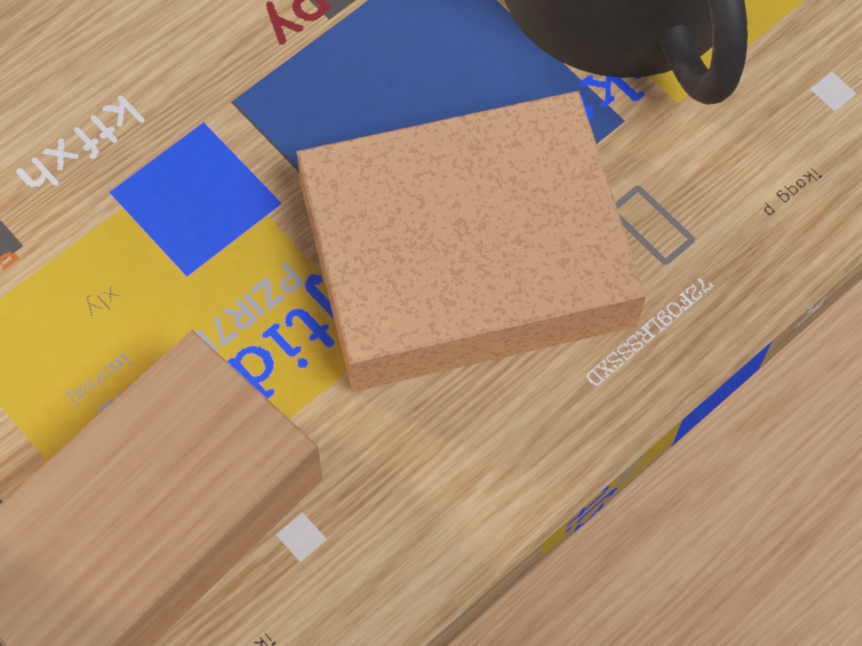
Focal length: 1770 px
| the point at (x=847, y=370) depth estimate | 149.9 cm |
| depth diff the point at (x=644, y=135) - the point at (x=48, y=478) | 8.1 cm |
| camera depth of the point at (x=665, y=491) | 145.5 cm |
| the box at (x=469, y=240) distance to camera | 53.0 cm |
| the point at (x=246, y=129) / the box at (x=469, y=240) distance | 9.1 cm |
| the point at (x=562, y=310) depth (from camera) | 52.2 cm |
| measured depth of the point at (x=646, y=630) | 140.9 cm |
